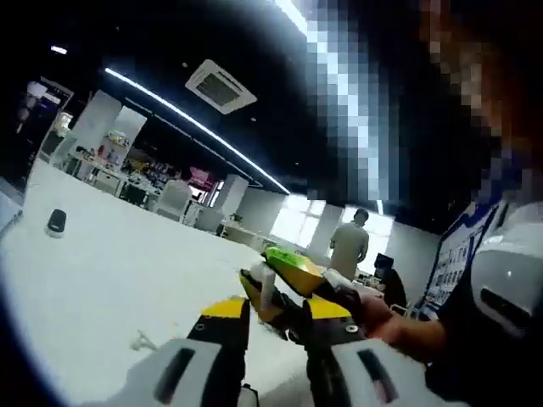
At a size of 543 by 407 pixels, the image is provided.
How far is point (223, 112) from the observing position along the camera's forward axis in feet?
8.465

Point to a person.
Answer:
(348, 244)

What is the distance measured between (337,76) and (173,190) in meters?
2.583

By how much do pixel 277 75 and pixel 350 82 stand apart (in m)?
0.892

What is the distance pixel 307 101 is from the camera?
2.009 m

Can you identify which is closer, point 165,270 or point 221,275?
point 165,270

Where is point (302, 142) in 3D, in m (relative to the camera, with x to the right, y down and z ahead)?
(0.497, -1.302, 3.037)

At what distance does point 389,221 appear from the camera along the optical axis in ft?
13.627

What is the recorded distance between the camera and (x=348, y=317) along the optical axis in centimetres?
7.5

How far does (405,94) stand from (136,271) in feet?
7.851

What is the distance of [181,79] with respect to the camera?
6.428 ft

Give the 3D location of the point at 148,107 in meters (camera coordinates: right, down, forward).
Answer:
(-3.252, -2.749, 3.071)

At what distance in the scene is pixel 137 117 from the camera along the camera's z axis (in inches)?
97.75

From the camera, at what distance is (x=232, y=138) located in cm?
373.3

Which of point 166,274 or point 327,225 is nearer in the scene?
point 166,274

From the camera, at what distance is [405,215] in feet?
12.257

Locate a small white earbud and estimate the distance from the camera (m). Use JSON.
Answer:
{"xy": [266, 281], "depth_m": 0.111}

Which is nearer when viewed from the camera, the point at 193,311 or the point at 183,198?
the point at 193,311

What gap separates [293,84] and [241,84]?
66.2 cm
